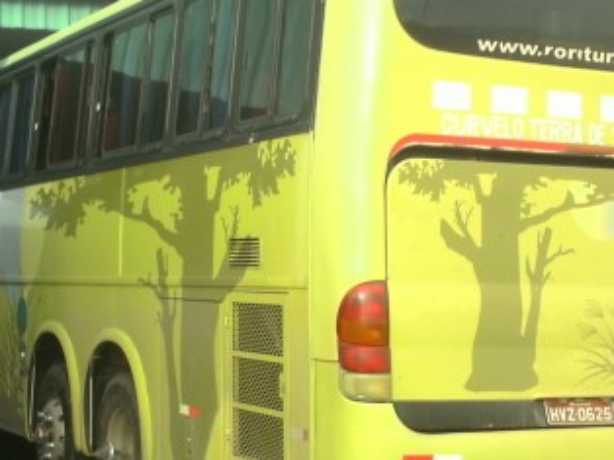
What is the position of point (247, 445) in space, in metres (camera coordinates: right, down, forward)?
(-0.29, 1.05, 6.68)

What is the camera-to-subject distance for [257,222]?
261 inches

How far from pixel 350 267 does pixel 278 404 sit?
2.82ft

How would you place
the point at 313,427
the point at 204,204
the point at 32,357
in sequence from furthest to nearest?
the point at 32,357, the point at 204,204, the point at 313,427

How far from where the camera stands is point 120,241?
834 cm

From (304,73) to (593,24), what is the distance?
56.4 inches

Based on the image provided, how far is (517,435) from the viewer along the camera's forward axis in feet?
20.2

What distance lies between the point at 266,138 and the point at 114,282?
7.28 feet

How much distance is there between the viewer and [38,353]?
9840 millimetres

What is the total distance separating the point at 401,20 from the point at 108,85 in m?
3.27

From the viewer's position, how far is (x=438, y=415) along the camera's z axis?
6.02 metres

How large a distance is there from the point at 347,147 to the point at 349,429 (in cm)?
123

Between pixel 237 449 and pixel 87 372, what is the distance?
2.38 meters

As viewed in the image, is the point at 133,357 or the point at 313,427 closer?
the point at 313,427

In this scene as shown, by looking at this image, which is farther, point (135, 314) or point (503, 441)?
point (135, 314)

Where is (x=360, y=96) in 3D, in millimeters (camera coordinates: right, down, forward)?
(240, -593, 6004)

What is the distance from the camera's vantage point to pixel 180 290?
7434 mm

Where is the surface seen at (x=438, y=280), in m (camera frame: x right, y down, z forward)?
(0.59, 0.23, 6.08)

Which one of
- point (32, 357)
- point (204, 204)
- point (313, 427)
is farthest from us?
point (32, 357)

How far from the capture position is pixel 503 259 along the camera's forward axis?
622 centimetres

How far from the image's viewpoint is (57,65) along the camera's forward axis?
391 inches

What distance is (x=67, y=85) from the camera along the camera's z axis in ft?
31.7

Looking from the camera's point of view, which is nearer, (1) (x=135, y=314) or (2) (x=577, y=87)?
(2) (x=577, y=87)
